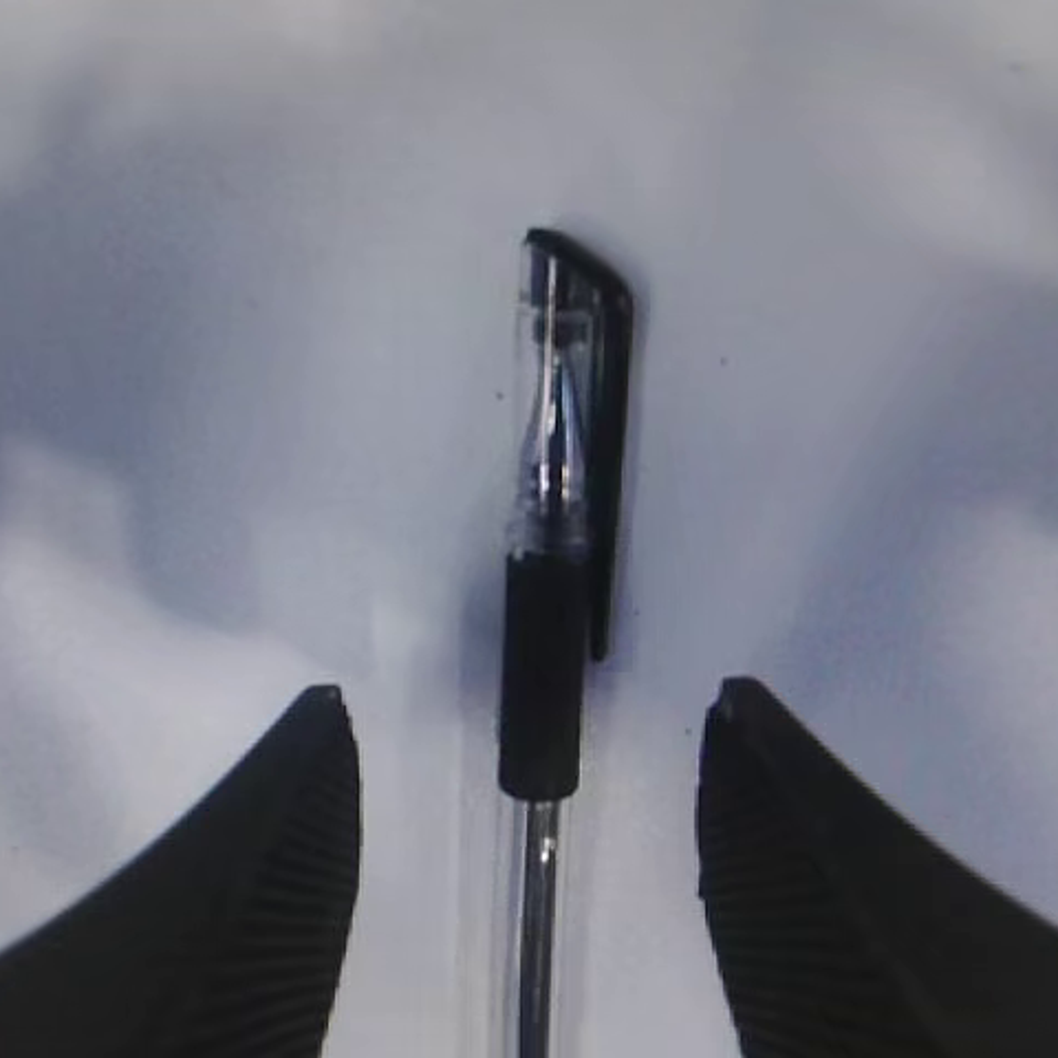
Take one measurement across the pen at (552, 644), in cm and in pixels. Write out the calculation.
Real size ≈ 1.3 cm
Endpoints: (503, 642), (607, 647)
Size in the image = √((607 − 503)² + (647 − 642)²) = 104 px
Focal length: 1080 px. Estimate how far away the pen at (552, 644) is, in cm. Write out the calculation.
Depth = focal length × real size ÷ size in the image = 1080 × 1.3 ÷ 104 = 13.5 cm
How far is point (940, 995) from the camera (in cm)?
6.5
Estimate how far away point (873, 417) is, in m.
0.127
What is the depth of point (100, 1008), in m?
0.064
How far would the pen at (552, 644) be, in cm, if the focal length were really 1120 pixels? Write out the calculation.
Depth = focal length × real size ÷ size in the image = 1120 × 1.3 ÷ 104 = 14.0 cm
